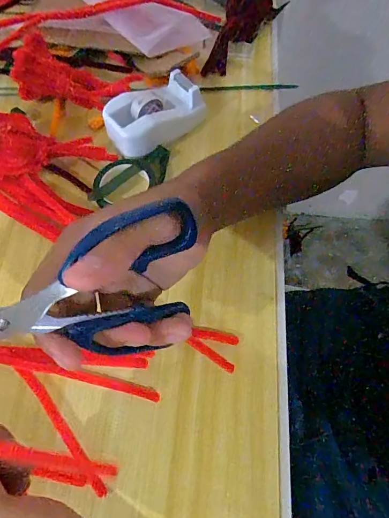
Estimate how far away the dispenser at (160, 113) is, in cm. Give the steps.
Opposite edges: (108, 136), (200, 92)
Physical size ≈ 10.3 cm
Size in pixels = √((200 − 108)² + (136 − 92)²) = 102 px
Focal length ≈ 370 px
Depth = focal length × physical size / size in pixels = 370 × 10.3 / 102 = 37.4 cm
